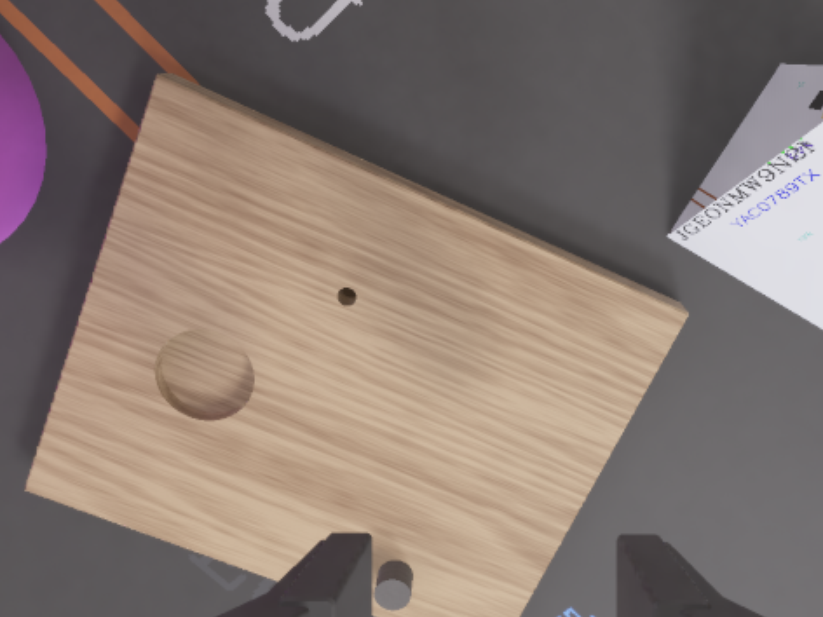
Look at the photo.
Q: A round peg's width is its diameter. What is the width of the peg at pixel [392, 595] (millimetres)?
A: Approx. 9 millimetres.
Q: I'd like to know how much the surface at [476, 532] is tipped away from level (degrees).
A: Approx. 0°.
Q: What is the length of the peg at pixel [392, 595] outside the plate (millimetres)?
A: Approx. 8 millimetres.
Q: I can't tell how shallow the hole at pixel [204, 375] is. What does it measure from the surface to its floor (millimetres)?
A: Approx. 5 millimetres.
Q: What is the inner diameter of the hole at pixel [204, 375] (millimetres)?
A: Approx. 23 millimetres.
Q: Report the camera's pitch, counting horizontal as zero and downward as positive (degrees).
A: Approx. 72°.
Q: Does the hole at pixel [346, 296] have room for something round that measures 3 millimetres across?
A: Yes.
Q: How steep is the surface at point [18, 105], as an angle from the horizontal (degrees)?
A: Approx. 83°.
